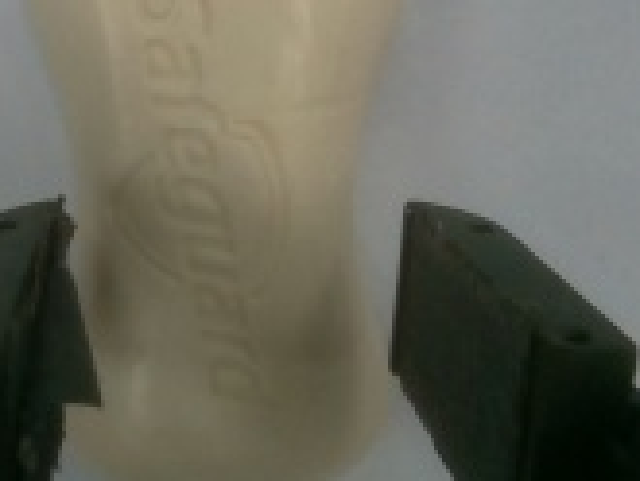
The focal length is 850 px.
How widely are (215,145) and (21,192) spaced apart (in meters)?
0.043

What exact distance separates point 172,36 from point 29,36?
1.33 inches

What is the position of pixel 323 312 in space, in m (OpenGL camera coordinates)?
(0.000, -0.010, -0.116)

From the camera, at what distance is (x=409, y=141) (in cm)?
14.3

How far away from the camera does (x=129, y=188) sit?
0.109 metres

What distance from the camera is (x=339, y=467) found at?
0.432ft

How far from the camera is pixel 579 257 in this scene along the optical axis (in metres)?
0.154

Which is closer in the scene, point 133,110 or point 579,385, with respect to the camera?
point 579,385

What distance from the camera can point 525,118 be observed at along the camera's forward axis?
0.475 ft

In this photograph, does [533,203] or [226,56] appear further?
[533,203]

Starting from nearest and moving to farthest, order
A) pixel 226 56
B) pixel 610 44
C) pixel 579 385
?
pixel 579 385
pixel 226 56
pixel 610 44

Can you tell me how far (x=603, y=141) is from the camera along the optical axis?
148 millimetres

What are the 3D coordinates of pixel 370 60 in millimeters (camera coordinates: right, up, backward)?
(7, 26, -122)

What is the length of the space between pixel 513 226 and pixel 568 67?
0.027 meters

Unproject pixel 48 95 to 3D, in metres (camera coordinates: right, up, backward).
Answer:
(-0.044, 0.024, -0.132)

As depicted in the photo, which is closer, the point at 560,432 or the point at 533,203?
the point at 560,432

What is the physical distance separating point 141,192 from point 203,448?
0.130 feet

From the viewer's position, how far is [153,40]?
109mm

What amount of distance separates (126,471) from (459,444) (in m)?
0.051

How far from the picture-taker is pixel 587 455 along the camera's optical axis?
0.078 metres

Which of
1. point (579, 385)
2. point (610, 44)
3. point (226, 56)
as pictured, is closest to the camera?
point (579, 385)

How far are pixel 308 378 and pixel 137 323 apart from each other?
0.031m

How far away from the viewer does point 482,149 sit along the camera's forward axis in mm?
145
